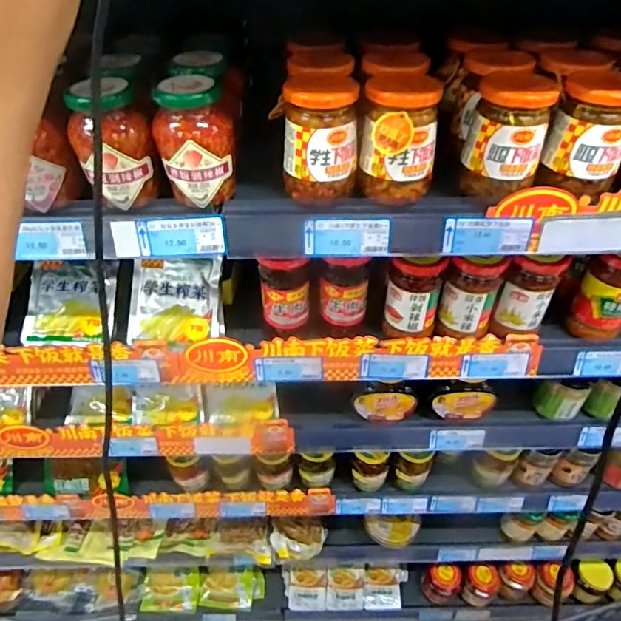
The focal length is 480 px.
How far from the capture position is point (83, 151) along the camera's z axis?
41.8cm

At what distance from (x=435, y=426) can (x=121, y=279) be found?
49.2 centimetres

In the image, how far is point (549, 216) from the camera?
1.498 feet

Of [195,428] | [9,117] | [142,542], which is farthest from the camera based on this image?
[142,542]

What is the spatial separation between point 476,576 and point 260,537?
54.3 cm

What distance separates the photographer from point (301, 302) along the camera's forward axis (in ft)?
1.848

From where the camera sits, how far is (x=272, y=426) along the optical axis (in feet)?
2.315

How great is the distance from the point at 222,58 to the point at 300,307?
0.271 meters

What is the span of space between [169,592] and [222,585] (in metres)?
0.134

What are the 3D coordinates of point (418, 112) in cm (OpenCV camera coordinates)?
(9.3, -17.0, 41.1)

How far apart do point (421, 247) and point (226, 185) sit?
199 millimetres

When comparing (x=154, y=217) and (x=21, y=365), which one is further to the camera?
(x=21, y=365)

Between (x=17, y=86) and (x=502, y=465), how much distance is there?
0.841 m

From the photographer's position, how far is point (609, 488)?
0.863 m

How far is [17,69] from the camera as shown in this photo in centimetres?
18.2

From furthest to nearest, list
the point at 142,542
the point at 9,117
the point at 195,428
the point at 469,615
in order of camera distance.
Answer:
1. the point at 469,615
2. the point at 142,542
3. the point at 195,428
4. the point at 9,117

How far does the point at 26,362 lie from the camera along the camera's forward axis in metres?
0.589

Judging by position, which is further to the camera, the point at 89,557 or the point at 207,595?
the point at 207,595

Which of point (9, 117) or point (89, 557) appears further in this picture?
point (89, 557)

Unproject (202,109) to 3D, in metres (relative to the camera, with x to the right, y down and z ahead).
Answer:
(-0.093, -0.172, 0.411)

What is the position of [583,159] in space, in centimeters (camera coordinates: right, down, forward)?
(24.2, -13.4, 42.5)

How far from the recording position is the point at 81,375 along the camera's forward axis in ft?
1.988

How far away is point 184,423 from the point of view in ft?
2.333
